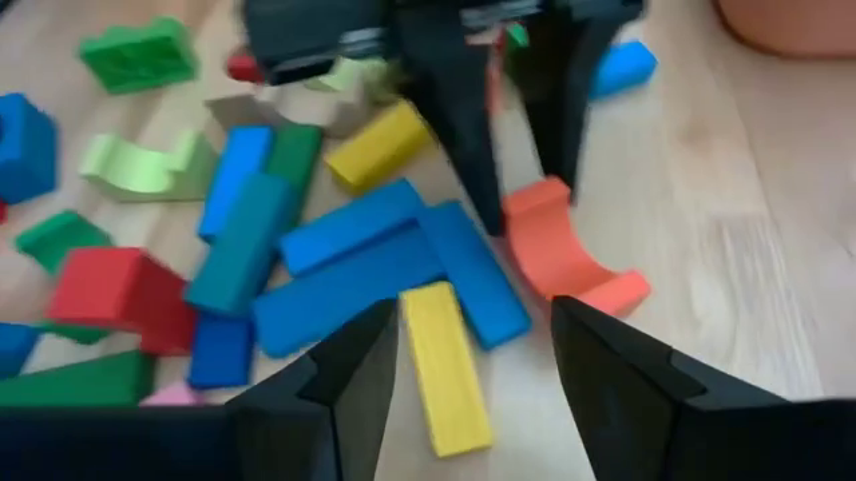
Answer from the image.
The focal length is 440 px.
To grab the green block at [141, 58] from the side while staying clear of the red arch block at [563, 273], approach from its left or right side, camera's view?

Left.

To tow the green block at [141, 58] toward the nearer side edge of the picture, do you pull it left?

Yes.

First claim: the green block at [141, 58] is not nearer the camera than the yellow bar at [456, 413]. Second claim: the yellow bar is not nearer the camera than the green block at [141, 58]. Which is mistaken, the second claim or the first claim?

The second claim.

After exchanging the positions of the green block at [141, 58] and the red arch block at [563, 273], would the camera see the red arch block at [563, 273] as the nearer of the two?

No.

